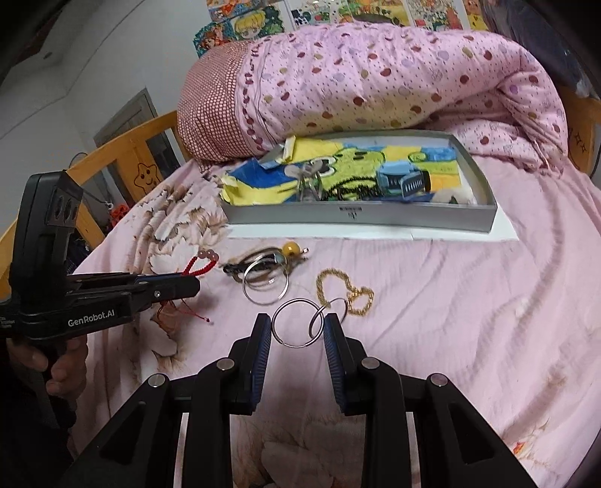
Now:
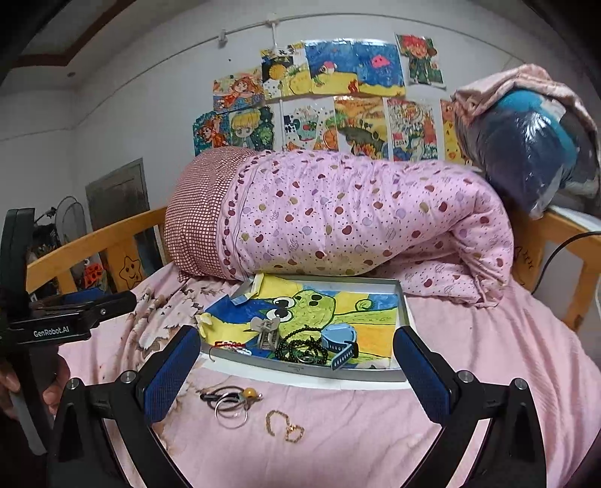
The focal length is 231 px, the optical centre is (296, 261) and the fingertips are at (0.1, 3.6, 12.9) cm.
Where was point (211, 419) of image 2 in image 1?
[237, 295]
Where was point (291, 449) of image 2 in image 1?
[358, 325]
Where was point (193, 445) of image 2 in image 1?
[211, 336]
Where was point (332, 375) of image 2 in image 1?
[400, 218]
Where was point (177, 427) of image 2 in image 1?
[191, 317]
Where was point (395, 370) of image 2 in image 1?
[480, 209]
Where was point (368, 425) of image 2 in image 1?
[462, 282]
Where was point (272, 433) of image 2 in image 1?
[327, 303]
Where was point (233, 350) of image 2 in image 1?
[265, 206]
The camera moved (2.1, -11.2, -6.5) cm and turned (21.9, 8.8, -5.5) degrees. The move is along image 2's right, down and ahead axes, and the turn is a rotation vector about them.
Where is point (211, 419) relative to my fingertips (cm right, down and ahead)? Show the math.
Match in image 1: (237, 295)
Lens distortion: too large to triangulate
Depth ≈ 24.4 cm
Right of the camera ≈ -11.6 cm
Down from the camera ≈ 21.5 cm
From the fingertips = (right, down, depth) − fingertips = (-11.6, 21.5, 24.4) − (0.1, 3.6, 12.9) = (-11.7, 17.9, 11.5) cm
If I closed now, would that point be between the fingertips? no
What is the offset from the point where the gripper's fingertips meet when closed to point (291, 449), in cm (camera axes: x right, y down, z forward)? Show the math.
Match in image 1: (358, 325)
Lens distortion: too large to triangulate
Depth ≈ 20.6 cm
Right of the camera ≈ -0.6 cm
Down from the camera ≈ 22.3 cm
From the fingertips = (right, down, depth) − fingertips = (-0.6, 22.3, 20.6) − (0.1, 3.6, 12.9) = (-0.7, 18.7, 7.7) cm
If I closed now, would that point be between the fingertips? no
